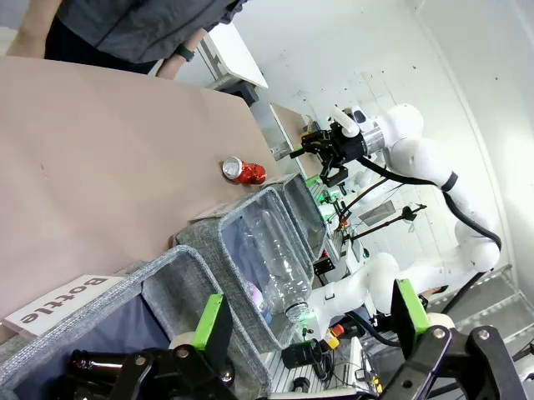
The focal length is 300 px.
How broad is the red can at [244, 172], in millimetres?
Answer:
48 mm.
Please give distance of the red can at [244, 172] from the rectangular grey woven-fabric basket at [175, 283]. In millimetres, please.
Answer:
382 mm.
